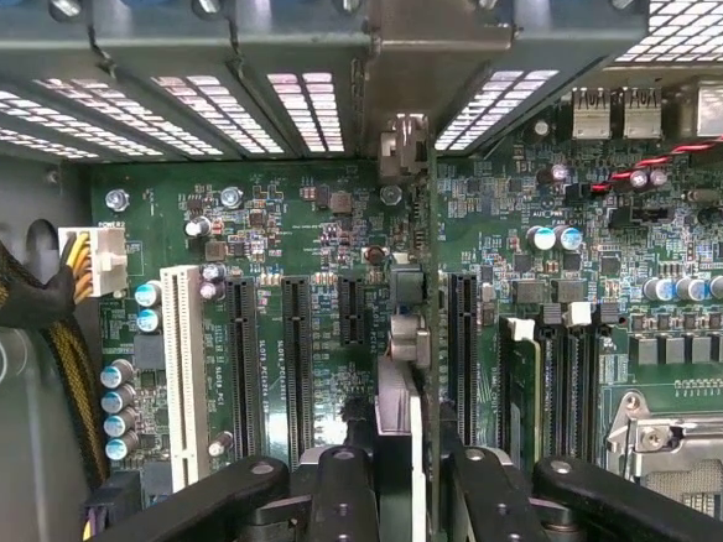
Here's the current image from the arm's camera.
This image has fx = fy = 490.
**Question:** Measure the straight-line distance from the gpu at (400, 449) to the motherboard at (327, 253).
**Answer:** Roughly 83mm.

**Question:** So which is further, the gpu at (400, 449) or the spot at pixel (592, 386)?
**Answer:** The spot at pixel (592, 386).

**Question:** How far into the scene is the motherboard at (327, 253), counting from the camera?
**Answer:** Roughly 181mm.

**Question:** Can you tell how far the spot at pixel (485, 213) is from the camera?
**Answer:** Roughly 180mm.

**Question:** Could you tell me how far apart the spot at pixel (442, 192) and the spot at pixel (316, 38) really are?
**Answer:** Roughly 114mm.

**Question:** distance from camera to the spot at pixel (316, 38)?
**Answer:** Roughly 73mm.

